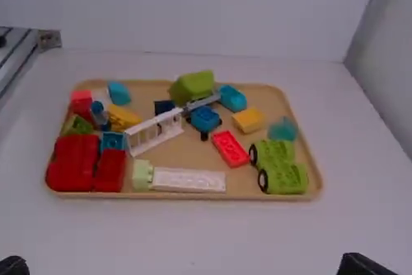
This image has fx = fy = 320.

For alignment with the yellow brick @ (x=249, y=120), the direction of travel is right.
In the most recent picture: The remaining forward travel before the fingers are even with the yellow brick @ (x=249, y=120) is 417 millimeters.
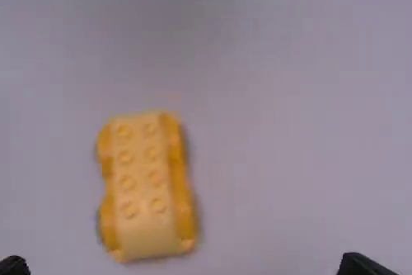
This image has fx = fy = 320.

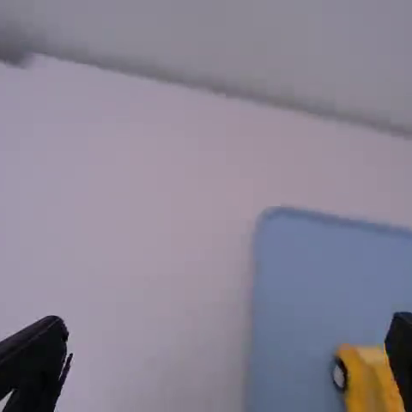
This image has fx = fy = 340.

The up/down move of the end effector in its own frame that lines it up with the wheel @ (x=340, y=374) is 187 millimeters down.
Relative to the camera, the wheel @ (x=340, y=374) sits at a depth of 296 millimeters.
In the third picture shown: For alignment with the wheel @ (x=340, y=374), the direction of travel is right.
